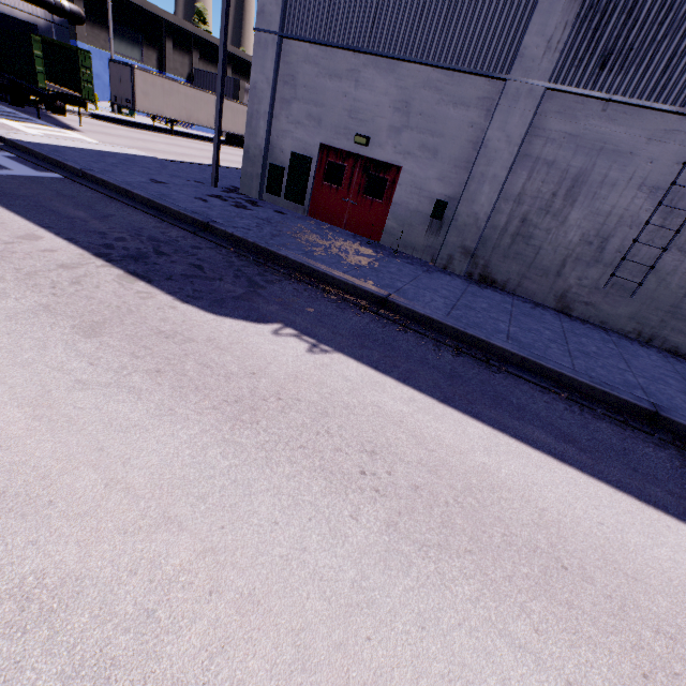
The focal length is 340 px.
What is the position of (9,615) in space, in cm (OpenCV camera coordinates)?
(-188, 153, 193)

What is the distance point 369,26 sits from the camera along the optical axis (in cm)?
965

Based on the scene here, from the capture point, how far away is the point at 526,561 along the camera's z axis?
3.03 m

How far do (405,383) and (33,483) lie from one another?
4.09 meters

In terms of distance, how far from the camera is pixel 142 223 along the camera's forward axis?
8.15 m

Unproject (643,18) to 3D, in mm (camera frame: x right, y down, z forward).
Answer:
(6465, -6972, 7375)

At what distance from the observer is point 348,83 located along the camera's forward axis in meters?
10.4

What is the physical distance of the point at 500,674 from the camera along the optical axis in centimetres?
227

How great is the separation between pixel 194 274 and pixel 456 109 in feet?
27.4

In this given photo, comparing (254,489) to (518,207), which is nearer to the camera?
(254,489)

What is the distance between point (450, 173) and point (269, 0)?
7.63 meters

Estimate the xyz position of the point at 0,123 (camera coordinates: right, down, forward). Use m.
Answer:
(-14.47, -9.26, 14.49)

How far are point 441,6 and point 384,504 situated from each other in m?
11.8

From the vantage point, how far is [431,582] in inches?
105

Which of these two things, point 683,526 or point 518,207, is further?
point 518,207

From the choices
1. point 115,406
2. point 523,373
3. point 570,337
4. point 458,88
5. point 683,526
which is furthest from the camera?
point 458,88

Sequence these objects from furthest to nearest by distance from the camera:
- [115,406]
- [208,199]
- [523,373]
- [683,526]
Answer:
[208,199], [523,373], [683,526], [115,406]

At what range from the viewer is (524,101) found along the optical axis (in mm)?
8547

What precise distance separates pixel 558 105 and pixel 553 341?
19.5 feet

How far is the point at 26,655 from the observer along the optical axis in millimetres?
1816

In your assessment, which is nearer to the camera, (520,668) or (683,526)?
(520,668)

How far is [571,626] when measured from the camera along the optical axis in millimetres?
2646

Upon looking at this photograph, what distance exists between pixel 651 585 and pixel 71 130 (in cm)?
2613
